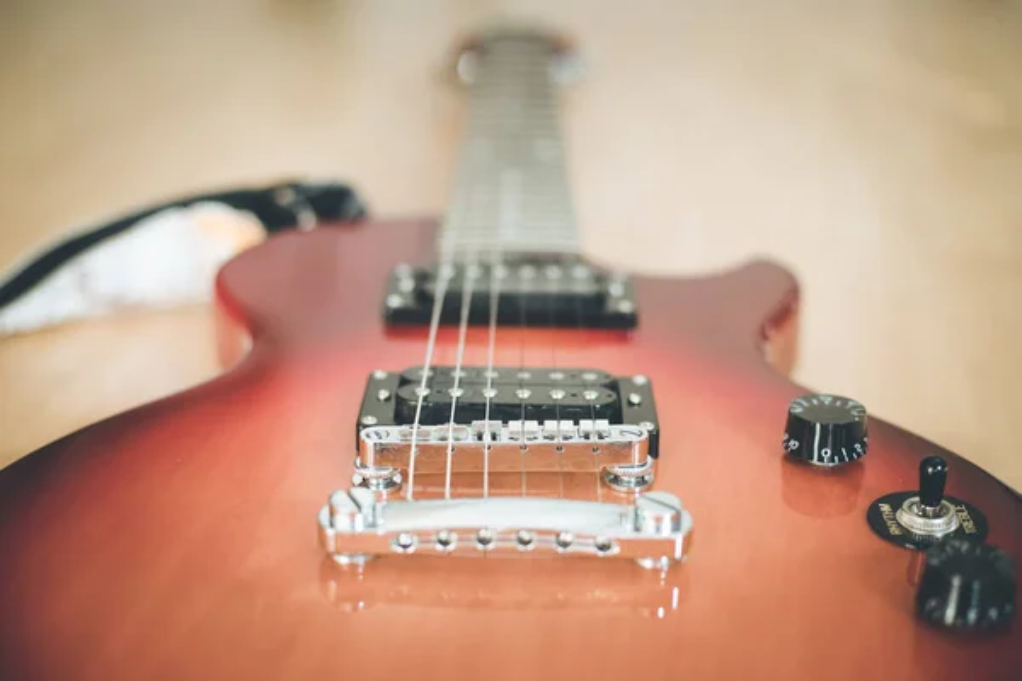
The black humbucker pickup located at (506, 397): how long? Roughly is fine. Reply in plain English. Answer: I'd say 89 mm.
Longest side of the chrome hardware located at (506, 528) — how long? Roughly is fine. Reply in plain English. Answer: close to 101 mm
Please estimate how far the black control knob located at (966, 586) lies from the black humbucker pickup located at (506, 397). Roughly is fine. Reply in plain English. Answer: I get 153 mm.
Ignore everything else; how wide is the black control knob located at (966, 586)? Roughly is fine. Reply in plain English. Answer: I'd put it at 24 mm.
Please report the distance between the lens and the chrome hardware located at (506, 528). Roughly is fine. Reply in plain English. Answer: Close to 446 mm.
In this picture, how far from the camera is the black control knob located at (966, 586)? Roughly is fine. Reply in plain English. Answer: That's 419 mm.
